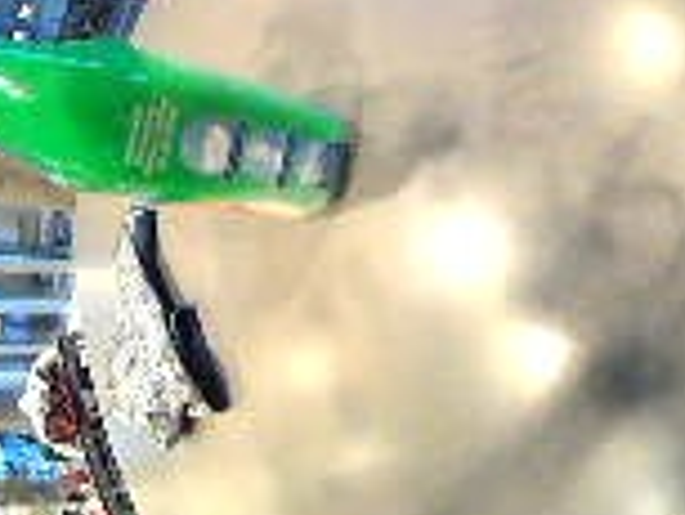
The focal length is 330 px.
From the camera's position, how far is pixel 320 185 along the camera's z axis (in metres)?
0.17

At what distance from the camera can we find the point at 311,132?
0.522 feet

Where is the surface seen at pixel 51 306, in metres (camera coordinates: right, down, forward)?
(-2.955, 0.681, 2.823)

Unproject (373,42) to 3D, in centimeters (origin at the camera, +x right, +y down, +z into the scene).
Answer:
(2.0, -13.1, 17.9)

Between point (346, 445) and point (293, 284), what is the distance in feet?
0.36

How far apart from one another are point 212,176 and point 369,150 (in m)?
0.10

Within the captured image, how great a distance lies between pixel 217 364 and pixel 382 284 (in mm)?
195

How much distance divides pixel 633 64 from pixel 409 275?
0.14m

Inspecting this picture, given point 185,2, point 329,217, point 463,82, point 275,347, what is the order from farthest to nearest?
point 185,2 → point 275,347 → point 329,217 → point 463,82

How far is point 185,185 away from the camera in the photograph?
0.399 ft

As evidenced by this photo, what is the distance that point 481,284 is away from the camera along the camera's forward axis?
0.15m

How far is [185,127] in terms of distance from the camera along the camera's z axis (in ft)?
0.36

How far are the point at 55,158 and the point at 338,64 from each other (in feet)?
0.57

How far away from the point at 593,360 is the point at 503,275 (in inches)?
2.10

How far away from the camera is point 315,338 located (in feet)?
0.71

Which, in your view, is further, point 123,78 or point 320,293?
point 320,293

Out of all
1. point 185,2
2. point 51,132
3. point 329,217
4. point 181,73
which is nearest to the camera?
point 51,132

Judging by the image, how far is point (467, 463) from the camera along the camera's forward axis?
0.15m

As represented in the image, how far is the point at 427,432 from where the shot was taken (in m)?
0.17

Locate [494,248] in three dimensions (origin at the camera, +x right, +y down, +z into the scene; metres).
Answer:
(0.068, -0.002, 0.144)

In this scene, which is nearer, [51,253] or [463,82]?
[463,82]

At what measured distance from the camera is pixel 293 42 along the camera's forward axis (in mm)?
225

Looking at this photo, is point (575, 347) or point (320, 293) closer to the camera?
point (575, 347)
